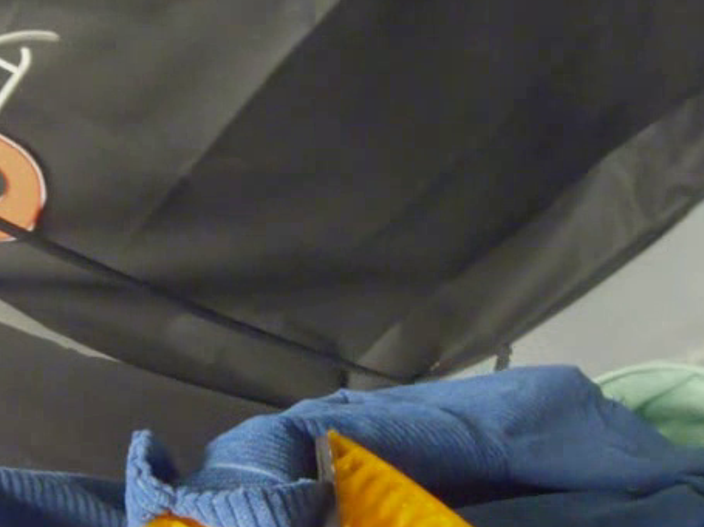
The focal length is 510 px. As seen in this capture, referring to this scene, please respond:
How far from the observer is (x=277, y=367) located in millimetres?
1033

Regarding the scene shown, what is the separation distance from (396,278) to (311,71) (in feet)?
1.660

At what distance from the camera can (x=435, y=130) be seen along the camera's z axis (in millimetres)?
744

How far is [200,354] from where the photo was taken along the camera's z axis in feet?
3.103

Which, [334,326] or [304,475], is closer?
[304,475]

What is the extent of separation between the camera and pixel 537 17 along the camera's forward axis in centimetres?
62.4

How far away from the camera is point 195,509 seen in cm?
9.3

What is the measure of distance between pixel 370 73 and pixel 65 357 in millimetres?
800

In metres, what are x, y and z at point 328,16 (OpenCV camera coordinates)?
(-0.022, -0.359, 0.562)

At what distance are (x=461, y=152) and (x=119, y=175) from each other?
54.9 centimetres

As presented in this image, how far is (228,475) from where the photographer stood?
0.375ft

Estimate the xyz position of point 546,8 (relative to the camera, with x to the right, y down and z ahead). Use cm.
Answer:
(30.7, -42.7, 61.3)

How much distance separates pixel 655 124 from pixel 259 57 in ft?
2.624

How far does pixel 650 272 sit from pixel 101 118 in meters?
1.092

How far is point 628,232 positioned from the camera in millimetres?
959

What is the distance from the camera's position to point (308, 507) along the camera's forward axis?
0.316 ft

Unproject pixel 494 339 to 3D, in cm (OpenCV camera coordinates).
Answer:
(34.3, 20.6, 114.1)

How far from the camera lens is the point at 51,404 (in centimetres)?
88.2

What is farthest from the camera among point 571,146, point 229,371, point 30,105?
point 229,371

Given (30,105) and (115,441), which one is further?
(115,441)

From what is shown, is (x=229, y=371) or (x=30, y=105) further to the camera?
(x=229, y=371)

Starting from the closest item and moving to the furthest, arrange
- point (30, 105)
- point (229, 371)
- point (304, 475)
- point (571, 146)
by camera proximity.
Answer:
point (304, 475) → point (30, 105) → point (571, 146) → point (229, 371)

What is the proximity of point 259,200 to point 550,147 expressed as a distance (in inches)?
21.13
